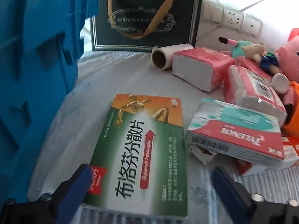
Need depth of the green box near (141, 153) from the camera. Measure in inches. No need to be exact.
5 in

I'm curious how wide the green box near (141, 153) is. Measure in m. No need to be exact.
0.08 m

